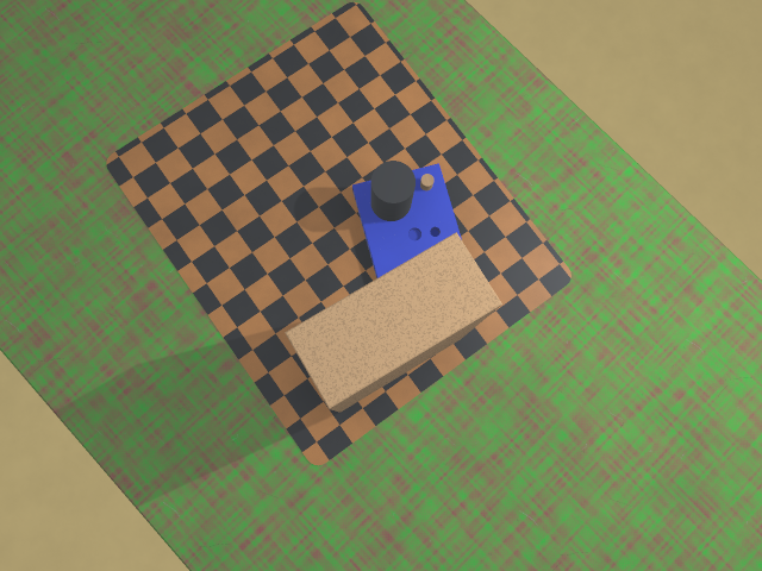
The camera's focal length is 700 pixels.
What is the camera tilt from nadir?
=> approximately 11 degrees
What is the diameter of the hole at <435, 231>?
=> approximately 0.4 inches
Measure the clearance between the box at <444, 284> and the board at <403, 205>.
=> approximately 0.6 inches
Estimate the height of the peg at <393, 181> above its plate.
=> approximately 2.3 inches
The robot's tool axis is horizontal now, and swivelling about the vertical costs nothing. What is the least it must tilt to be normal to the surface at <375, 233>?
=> approximately 90 degrees
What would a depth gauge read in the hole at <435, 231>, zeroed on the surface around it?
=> approximately 0.4 inches
